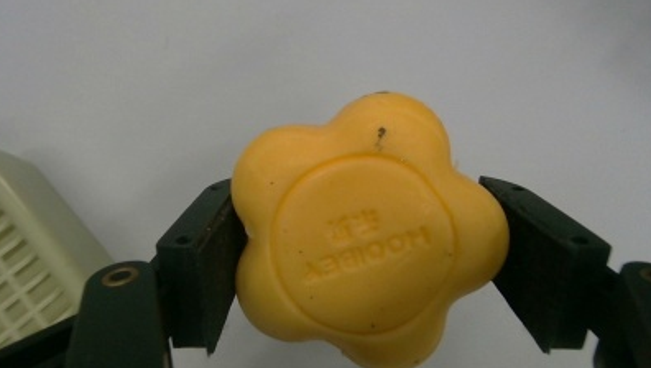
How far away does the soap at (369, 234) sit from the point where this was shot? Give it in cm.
Roughly 6.8 cm
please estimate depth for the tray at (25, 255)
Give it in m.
Roughly 0.138 m
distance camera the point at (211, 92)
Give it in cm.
Roughly 18.8 cm
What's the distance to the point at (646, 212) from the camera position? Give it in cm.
Roughly 17.0 cm
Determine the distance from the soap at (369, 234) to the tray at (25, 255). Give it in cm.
Roughly 14.5 cm
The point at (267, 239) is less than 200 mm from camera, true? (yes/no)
Yes
